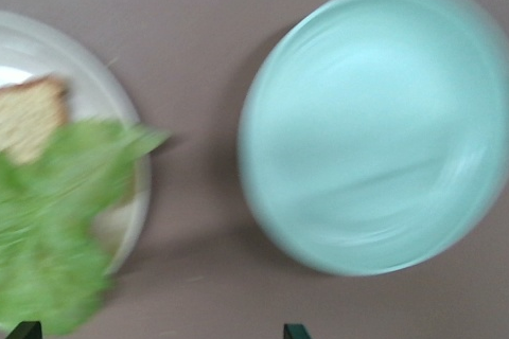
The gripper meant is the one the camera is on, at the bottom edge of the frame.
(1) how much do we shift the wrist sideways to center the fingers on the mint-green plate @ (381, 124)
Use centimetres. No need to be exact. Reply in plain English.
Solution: Lining my fingers up with the mint-green plate @ (381, 124) takes a sideways move of 15 centimetres to the right.
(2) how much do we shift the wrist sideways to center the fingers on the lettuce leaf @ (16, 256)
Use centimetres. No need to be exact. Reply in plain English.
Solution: Lining my fingers up with the lettuce leaf @ (16, 256) takes a sideways move of 9 centimetres to the left.
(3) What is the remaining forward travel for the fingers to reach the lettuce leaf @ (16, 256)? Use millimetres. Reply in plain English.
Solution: Only counting the approach direction, the lettuce leaf @ (16, 256) is forward of the fingertip plane by 81 millimetres.
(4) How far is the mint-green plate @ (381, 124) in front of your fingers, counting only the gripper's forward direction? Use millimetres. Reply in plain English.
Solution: The approach-axis offset between the TCP and the mint-green plate @ (381, 124) is 150 millimetres.
